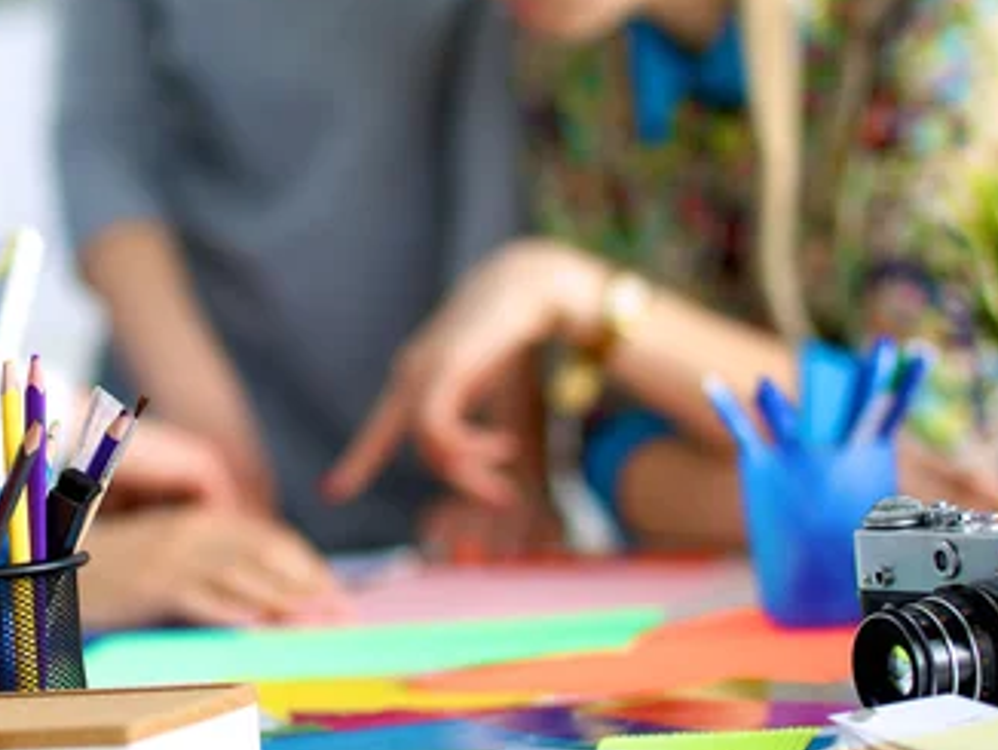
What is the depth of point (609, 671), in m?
2.123
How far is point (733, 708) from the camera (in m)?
1.964
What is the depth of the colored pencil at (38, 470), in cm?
186.8
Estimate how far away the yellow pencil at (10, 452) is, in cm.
186.7
